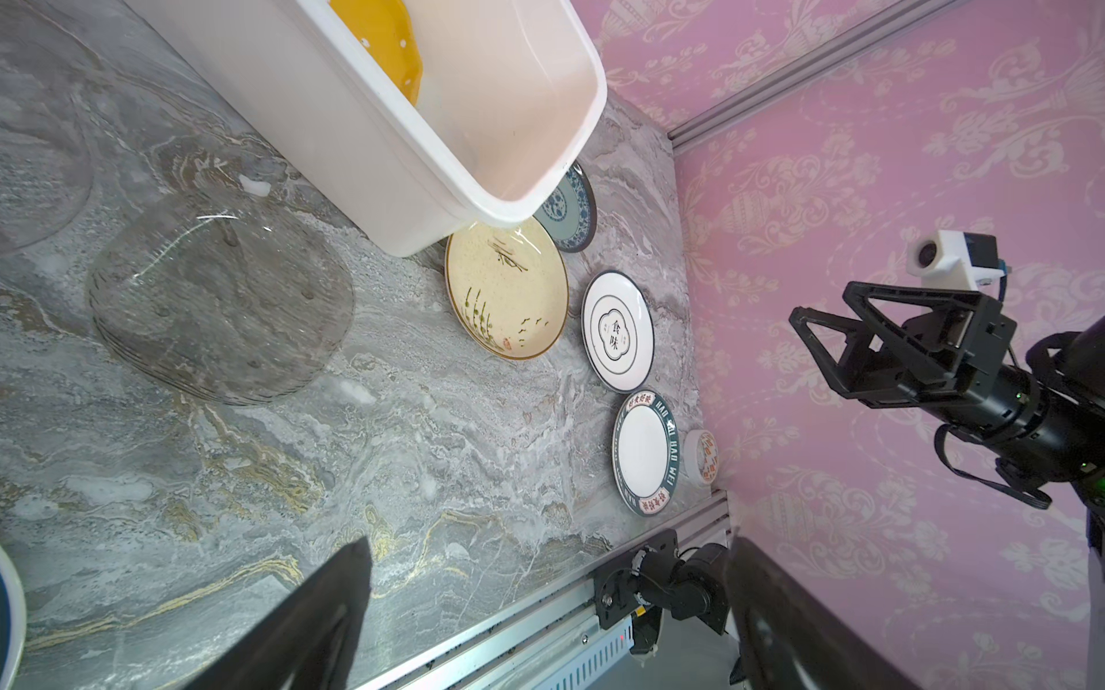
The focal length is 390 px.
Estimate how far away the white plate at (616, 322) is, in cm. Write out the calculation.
Physical span ≈ 18.1 cm
Edges: (606, 271), (629, 391)
Apparent span = √((629 - 606)² + (391 - 271)²) = 122 px
Depth = focal length · physical span / apparent span = 390 · 18.1 / 122 = 57.9 cm
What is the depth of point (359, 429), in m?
0.350
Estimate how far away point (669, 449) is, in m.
0.665
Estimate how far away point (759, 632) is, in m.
0.081
